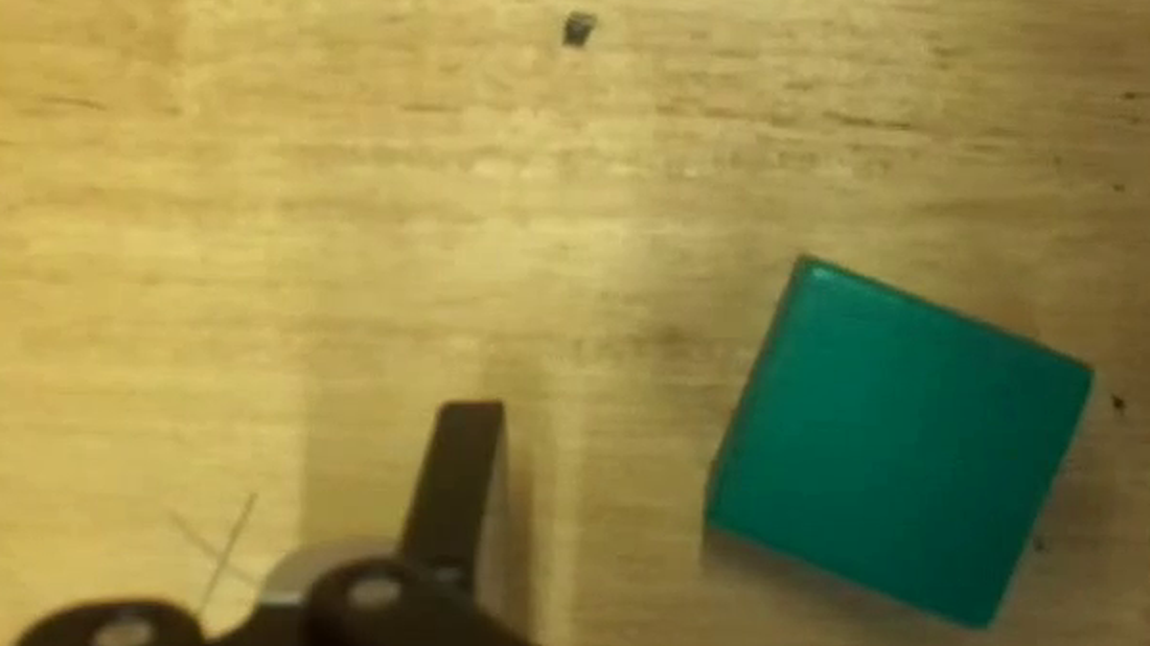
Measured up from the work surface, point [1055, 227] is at 0.0 inches.
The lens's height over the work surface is 6.8 inches.
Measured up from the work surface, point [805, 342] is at 1.2 inches.
